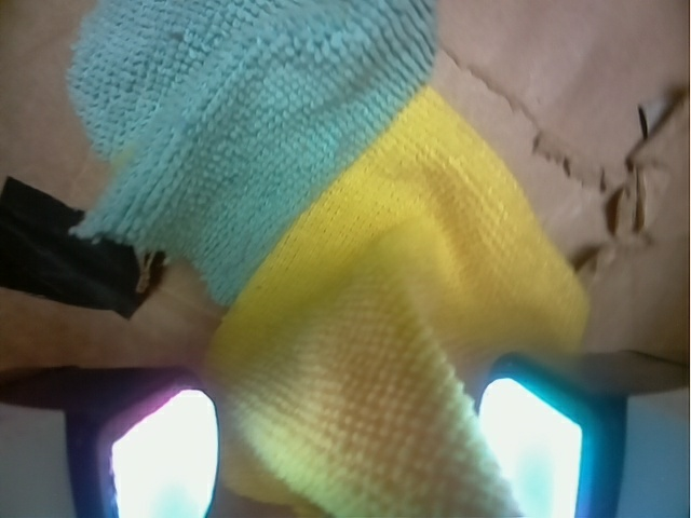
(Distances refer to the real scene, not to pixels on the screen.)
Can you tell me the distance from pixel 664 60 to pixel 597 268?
0.056m

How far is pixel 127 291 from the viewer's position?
0.322 feet

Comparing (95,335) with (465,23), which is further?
(95,335)

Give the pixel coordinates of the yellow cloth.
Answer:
[411, 324]

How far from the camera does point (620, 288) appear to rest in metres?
0.094

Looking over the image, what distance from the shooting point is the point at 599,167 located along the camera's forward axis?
8.6 cm

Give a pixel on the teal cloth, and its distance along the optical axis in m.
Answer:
(247, 119), 0.079 m

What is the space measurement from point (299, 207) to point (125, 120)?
0.047 m

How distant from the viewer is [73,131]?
0.086 m

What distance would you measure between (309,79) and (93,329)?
92 mm

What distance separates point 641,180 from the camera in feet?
0.283

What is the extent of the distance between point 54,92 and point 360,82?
7.6 centimetres

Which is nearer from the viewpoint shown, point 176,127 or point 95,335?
point 176,127

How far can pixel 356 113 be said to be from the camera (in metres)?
0.082

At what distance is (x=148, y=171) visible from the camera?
0.079m

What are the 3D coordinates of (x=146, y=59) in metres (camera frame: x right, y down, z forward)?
(-0.041, -0.047, 0.077)

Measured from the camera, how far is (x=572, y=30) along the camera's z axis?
7.8 cm

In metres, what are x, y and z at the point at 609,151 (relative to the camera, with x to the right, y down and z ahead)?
(0.072, -0.029, 0.085)
